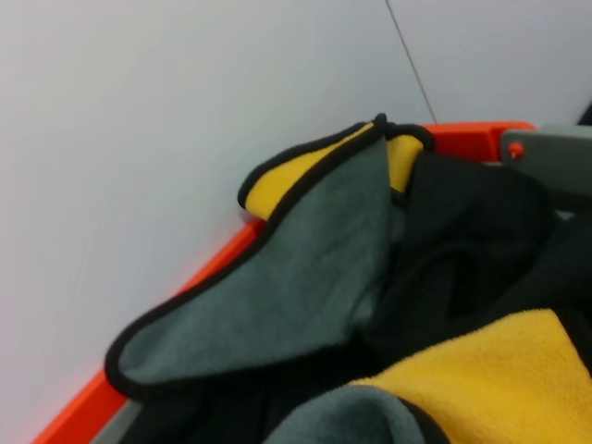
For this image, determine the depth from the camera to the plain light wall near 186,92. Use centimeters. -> 38.1
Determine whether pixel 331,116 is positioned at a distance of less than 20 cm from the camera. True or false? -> false
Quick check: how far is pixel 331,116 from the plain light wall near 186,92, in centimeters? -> 12.5
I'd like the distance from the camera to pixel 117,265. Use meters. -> 0.370
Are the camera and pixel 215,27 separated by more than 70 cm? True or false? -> false
